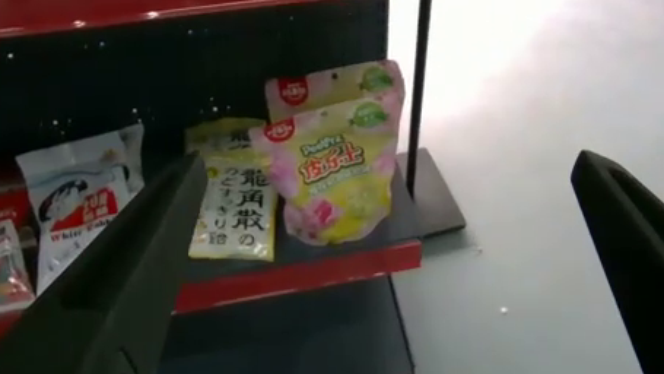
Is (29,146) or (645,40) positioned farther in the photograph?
(645,40)

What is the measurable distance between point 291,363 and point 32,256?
20.35 inches

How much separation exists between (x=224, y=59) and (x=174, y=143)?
0.173m

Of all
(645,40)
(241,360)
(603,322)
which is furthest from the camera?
(645,40)

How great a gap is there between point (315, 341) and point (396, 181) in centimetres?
43.5

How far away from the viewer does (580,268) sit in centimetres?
124.2

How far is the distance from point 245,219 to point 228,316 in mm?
425

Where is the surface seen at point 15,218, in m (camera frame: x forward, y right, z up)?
(0.669, -0.429, -0.043)

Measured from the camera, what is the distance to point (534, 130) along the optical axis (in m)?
1.586

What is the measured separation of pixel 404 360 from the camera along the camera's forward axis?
0.964 m

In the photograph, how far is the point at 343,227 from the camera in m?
0.644

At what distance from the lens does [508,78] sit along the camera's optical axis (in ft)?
5.649

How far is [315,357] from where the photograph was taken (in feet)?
3.197

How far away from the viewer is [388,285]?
3.431 feet

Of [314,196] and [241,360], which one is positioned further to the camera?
[241,360]

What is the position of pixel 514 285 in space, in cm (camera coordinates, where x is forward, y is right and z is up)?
(121.9, 47.3, -25.5)

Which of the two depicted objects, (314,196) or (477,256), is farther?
(477,256)

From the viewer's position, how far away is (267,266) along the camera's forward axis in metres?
0.653

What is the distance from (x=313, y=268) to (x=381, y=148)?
196mm

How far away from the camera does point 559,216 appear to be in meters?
1.334

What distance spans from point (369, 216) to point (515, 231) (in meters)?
0.797

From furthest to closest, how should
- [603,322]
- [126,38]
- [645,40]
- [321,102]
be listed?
1. [645,40]
2. [603,322]
3. [126,38]
4. [321,102]

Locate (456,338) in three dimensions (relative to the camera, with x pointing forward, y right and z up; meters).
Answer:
(1.149, 0.302, -0.366)
